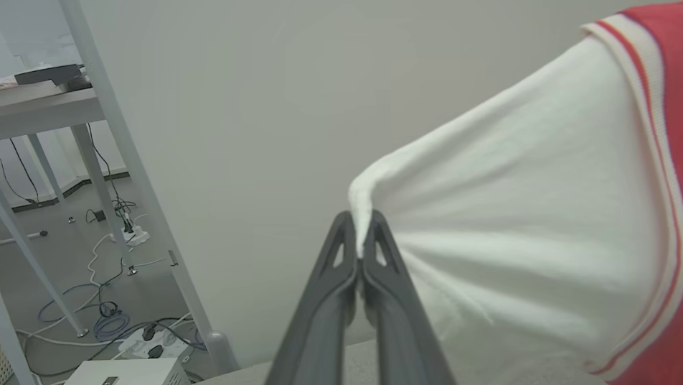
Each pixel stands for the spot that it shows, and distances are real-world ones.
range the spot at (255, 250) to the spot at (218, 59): 13.5 in
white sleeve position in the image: (518, 239)
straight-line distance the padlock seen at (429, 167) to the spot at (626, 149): not in frame
